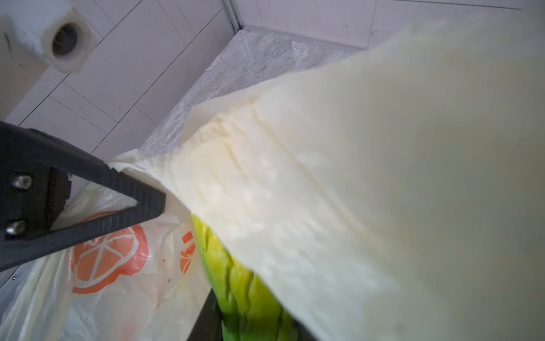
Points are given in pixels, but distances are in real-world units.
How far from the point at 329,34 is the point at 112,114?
1.855 ft

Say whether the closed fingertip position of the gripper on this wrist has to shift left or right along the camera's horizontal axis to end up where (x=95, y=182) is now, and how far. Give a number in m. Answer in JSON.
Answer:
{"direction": "left", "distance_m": 0.100}

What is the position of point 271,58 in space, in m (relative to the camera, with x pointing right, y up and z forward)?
(0.018, 0.295, 0.492)

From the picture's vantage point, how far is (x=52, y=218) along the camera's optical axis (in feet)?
0.372

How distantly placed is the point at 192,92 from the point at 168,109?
0.115 metres

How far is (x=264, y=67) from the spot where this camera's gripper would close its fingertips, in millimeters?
508

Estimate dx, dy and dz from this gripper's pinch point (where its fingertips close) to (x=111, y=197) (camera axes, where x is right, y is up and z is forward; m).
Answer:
(-0.100, 0.040, 0.032)

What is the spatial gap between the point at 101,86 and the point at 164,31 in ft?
0.671

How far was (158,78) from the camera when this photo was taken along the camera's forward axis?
547mm

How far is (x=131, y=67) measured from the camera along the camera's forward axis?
492mm

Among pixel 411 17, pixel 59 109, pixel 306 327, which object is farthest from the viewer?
pixel 59 109

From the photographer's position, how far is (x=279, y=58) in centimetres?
48.2

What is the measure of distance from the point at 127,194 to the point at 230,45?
586 mm

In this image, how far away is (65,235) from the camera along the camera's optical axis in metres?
0.108

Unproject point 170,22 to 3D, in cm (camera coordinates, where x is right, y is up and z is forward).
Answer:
(-24.9, 39.3, 51.0)

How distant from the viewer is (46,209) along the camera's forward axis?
0.110 meters

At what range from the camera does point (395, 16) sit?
325mm

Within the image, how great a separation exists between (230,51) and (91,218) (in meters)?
0.574

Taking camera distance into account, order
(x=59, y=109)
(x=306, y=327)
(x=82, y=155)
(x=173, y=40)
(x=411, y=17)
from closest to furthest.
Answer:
(x=306, y=327), (x=82, y=155), (x=411, y=17), (x=59, y=109), (x=173, y=40)

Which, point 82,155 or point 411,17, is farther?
point 411,17

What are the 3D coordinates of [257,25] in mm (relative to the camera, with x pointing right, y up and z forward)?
(-21, 408, 541)

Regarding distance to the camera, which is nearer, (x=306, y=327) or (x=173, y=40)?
(x=306, y=327)

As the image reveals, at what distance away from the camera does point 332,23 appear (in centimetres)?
40.0

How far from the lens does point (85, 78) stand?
1.433 ft

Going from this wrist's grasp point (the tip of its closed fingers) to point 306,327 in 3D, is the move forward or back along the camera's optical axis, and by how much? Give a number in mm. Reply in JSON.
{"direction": "back", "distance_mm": 29}

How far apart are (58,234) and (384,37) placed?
19.80 inches

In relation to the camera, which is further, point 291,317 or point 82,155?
point 82,155
